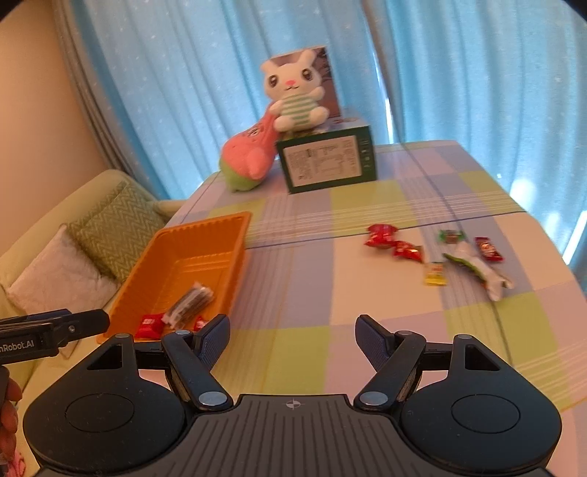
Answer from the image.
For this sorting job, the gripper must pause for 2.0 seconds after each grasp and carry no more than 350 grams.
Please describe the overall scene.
A table with a pastel checked covering stands in front of light blue curtains, with a sofa and cushions to the left. Several small wrapped items are scattered on the right side of the table, and an orange bin on the left holds a few more. Plush toys and a dark green box are at the back, and black gripper parts show along the bottom of the view.

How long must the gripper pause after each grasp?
It must pause for 2.0 seconds after each grasp.

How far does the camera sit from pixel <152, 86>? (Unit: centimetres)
97.7 cm

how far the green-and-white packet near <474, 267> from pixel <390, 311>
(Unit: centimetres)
13.4 cm

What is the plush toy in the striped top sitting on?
It is sitting on a dark green box with a pale label on its front.

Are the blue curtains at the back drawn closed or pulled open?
Drawn closed.

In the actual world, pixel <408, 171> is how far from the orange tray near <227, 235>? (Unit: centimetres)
42.7 cm

